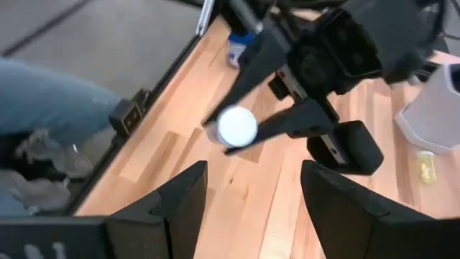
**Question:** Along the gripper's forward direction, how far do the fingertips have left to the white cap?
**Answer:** approximately 4.9 cm

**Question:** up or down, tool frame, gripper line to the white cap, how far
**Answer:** 0.8 cm up

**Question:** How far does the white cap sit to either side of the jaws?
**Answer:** 0.8 cm to the left

